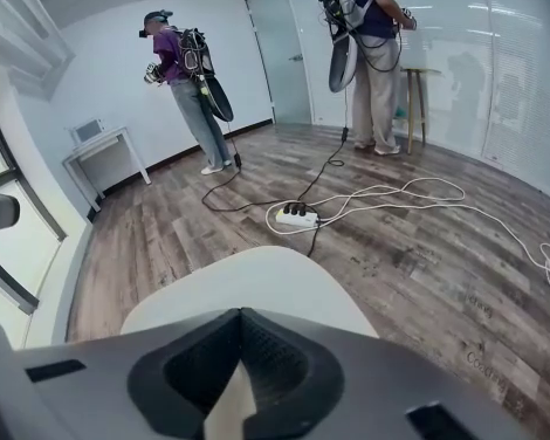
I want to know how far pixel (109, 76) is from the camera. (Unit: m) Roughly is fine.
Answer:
1.2 m
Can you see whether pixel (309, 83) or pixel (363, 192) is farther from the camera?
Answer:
pixel (309, 83)
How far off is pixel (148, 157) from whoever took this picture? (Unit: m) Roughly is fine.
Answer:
2.0 m
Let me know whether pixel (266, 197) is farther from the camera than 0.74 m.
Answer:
yes
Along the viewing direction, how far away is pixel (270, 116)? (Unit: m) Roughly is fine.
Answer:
3.1 m
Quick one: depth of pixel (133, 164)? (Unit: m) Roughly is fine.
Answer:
1.9 m
